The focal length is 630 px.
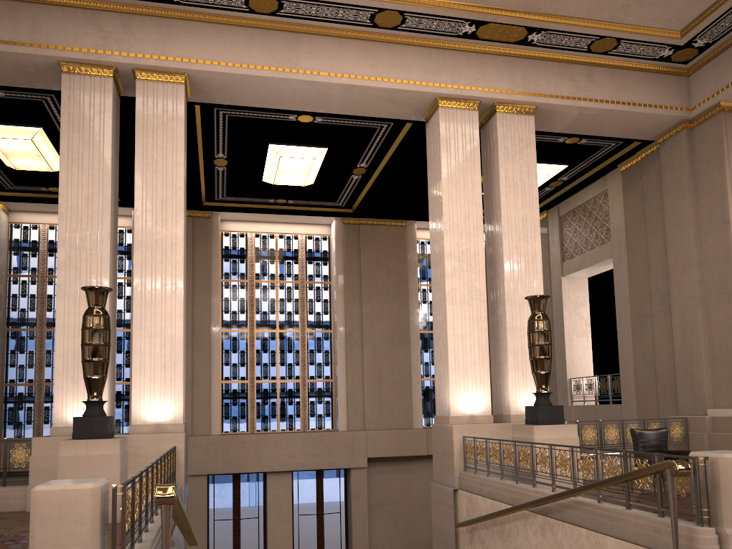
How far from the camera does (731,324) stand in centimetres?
1067

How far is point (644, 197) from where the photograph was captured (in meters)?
13.1

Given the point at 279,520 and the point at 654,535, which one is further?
the point at 279,520

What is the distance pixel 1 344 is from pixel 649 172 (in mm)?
15022

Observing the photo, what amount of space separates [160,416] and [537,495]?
17.2 ft

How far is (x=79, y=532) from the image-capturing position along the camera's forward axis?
3.64m

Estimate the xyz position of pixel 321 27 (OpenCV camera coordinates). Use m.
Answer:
(-0.70, -3.84, 10.43)

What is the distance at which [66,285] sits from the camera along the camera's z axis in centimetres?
894

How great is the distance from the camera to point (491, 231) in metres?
11.1

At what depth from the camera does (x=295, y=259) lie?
683 inches

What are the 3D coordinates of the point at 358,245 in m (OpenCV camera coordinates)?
(-0.20, -0.77, 17.18)

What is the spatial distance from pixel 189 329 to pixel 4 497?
7798mm

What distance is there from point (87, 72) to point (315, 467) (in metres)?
9.96

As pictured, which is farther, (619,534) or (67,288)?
(67,288)

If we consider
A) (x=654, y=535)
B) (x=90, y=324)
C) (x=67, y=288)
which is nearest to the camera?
(x=654, y=535)

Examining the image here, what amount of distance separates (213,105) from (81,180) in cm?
270

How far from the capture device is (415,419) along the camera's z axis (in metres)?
16.6

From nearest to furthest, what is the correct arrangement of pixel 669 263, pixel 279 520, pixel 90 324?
pixel 90 324 < pixel 669 263 < pixel 279 520

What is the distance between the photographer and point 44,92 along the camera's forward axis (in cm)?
1074

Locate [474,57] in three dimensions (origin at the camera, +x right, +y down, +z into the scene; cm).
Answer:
(180, -359, 1102)

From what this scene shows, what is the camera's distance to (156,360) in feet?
29.5

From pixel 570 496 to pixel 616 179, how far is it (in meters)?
9.82

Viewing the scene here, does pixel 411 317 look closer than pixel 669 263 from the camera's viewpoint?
No
